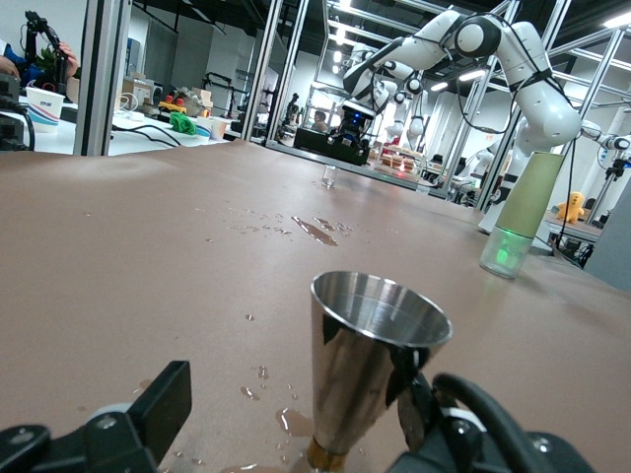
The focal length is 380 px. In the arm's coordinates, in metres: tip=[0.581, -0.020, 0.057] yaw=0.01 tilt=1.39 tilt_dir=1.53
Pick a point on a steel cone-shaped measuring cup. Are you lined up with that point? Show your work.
Steel cone-shaped measuring cup: at (370, 360)
Where the gripper would land if it went straight down: (294, 385)
Gap right in the picture: about 0.018 m
Gap up in the picture: about -0.034 m, after correcting for the viewing angle (in raw pixels, the point is above the landing spot)
Picture right, in the arm's axes = (cos(yaw), sin(yaw)) = (cos(0.01), sin(0.01)) = (1.000, 0.010)
Picture up, in the arm's axes = (-sin(yaw), cos(yaw)) = (-0.010, 1.000)
Move = gap right * picture right + gap up * picture up = 0.018 * (1.000, 0.010) + (-0.034) * (-0.010, 1.000) = (0.018, -0.034) m
New position = tip + move = (0.581, -0.020) + (0.018, -0.034) = (0.599, -0.054) m
Distance to move = sqrt(0.018^2 + (-0.034)^2) = 0.038 m
Lined up (within 0.02 m)? 0.038 >= 0.02, so no
